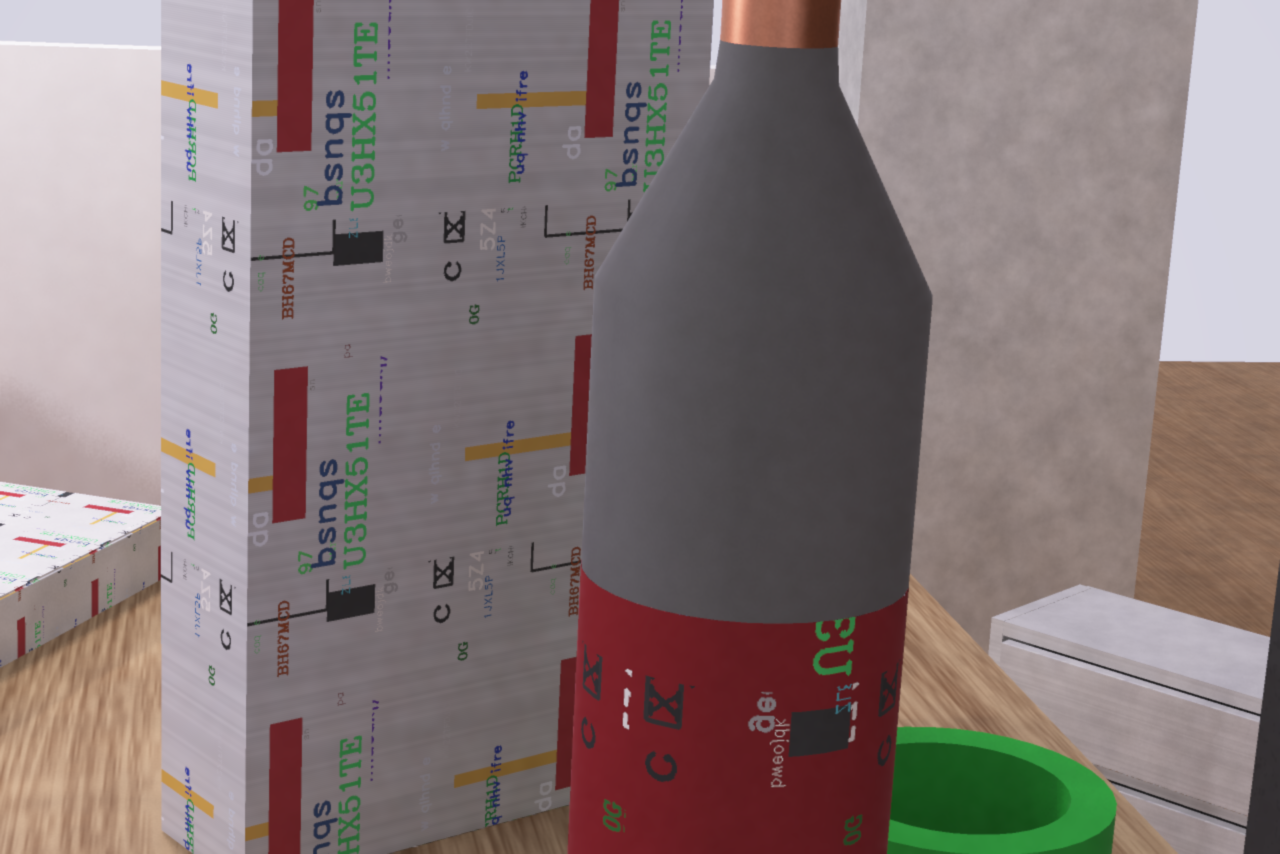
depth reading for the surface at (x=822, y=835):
594 mm
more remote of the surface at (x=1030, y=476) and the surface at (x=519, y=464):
The surface at (x=1030, y=476)
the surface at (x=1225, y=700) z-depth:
1989 mm
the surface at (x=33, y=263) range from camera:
1421 mm
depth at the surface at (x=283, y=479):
731 mm
